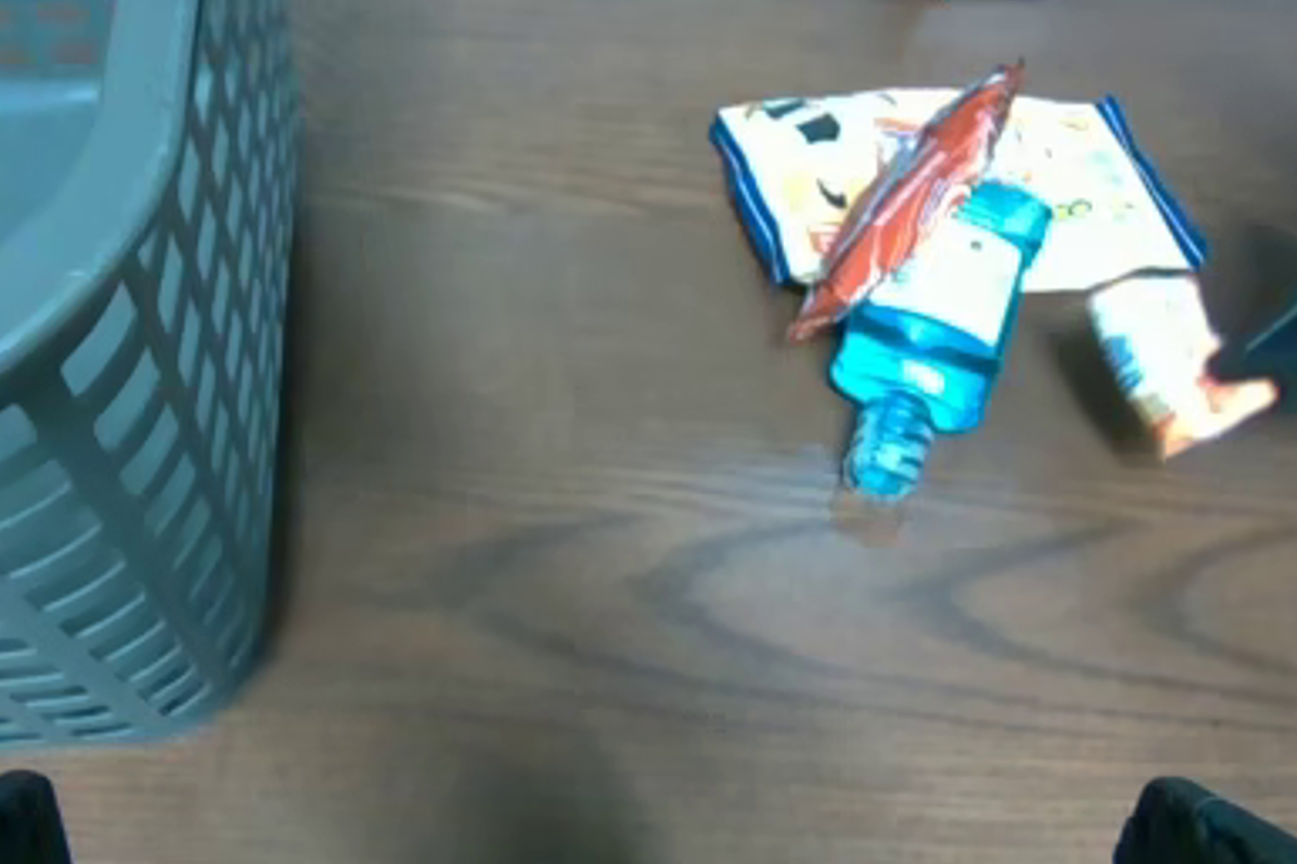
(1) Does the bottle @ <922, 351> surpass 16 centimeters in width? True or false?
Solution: false
